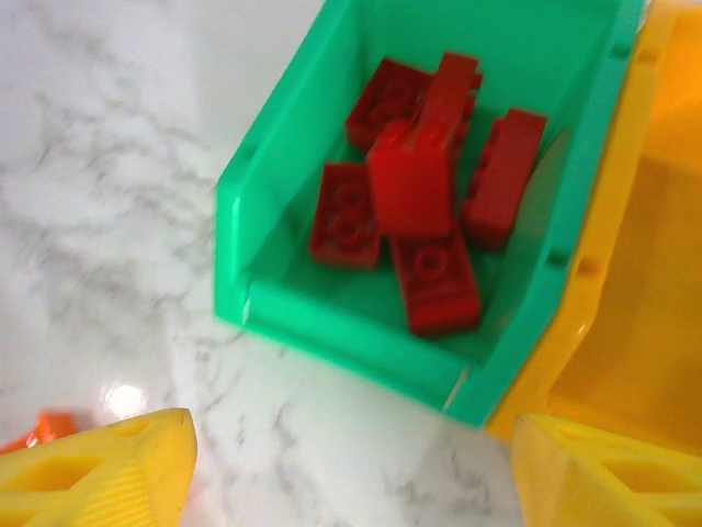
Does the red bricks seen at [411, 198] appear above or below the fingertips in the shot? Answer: Above
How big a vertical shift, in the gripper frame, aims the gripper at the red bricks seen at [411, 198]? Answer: Up by 2.2 cm
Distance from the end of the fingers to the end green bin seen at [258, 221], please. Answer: 10.3 cm
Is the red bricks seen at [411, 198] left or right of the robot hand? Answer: Right
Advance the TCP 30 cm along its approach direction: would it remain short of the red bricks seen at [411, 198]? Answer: Nope
